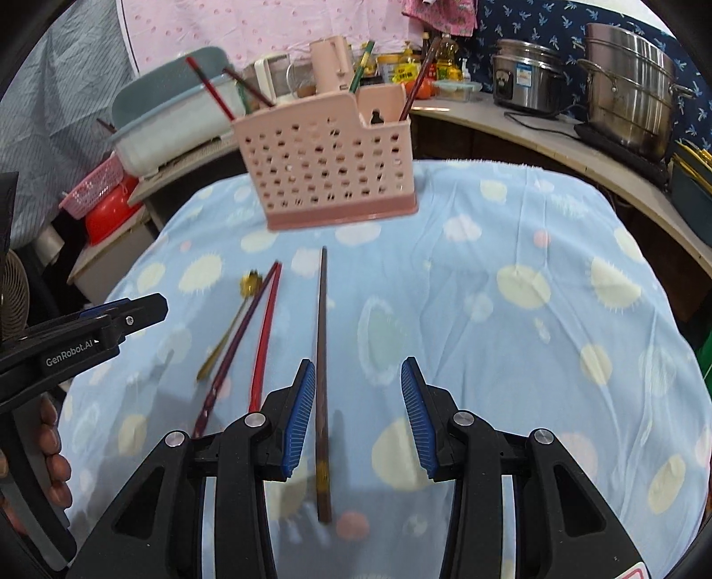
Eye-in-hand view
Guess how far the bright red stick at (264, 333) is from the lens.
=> 22.0 cm
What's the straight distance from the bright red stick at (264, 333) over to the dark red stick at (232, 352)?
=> 3.3 cm
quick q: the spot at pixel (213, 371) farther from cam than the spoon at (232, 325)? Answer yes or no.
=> no
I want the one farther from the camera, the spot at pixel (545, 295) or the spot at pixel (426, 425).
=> the spot at pixel (545, 295)
